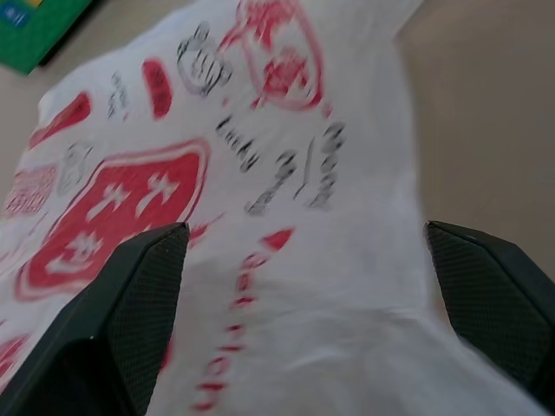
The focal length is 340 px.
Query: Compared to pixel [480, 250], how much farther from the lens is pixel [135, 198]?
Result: Roughly 12.6 centimeters.
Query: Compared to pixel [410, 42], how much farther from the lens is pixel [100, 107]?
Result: Roughly 9.0 centimeters.
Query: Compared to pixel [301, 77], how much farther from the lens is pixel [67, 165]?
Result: Roughly 6.5 centimeters.
